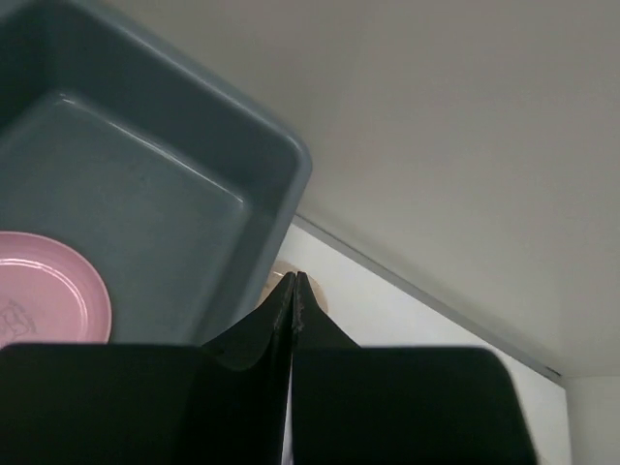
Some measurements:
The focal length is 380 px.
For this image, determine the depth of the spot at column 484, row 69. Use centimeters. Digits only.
36.1
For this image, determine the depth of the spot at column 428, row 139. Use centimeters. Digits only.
44.4
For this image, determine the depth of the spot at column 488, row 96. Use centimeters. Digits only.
38.1
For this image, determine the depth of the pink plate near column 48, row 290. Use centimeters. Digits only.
41.5
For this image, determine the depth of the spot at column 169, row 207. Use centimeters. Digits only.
52.7
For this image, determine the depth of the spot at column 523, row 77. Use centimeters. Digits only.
35.6
